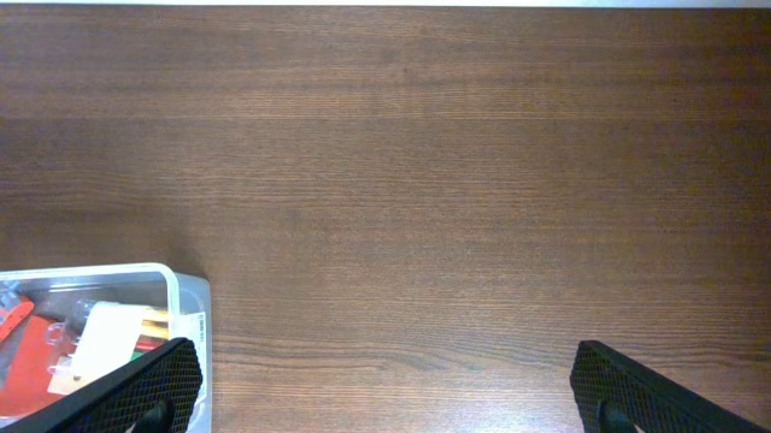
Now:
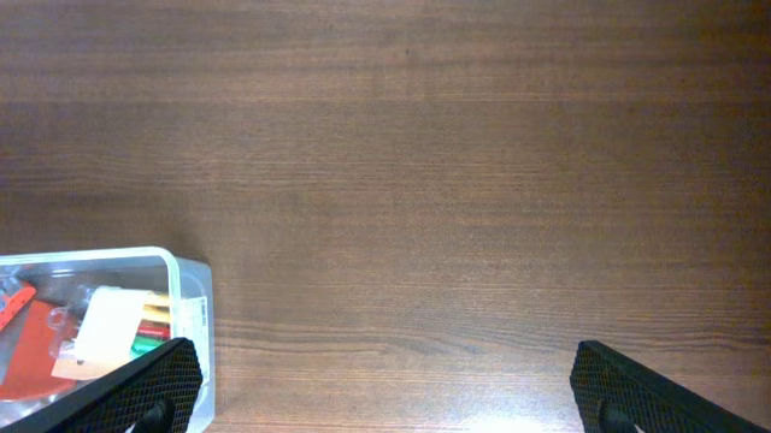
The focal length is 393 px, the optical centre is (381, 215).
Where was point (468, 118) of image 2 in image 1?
[465, 136]
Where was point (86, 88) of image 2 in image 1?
[89, 104]
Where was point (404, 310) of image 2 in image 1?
[402, 326]
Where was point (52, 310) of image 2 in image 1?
[50, 326]
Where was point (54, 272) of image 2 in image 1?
[53, 287]
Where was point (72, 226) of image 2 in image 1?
[72, 241]
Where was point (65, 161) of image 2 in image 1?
[67, 177]
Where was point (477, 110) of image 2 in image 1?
[474, 127]
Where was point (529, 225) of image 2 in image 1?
[525, 241]
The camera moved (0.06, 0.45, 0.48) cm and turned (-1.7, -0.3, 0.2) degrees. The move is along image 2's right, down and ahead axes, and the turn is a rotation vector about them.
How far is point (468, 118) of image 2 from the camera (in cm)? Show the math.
Same point in image 1: (465, 136)
Lens distortion: small
Corrected for the turn = (465, 136) rotated by (1.7, 0.3, -0.2) degrees = (467, 123)
Disparity in y = 123 - 118 = 5 px, too small to triangulate
Depth by eye ~ 44.3 cm
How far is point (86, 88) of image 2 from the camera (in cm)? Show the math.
Same point in image 1: (89, 104)
Lens distortion: small
Corrected for the turn = (89, 104) rotated by (1.7, 0.3, -0.2) degrees = (89, 93)
Disparity in y = 93 - 88 = 5 px, too small to triangulate
Depth by eye ~ 44.6 cm
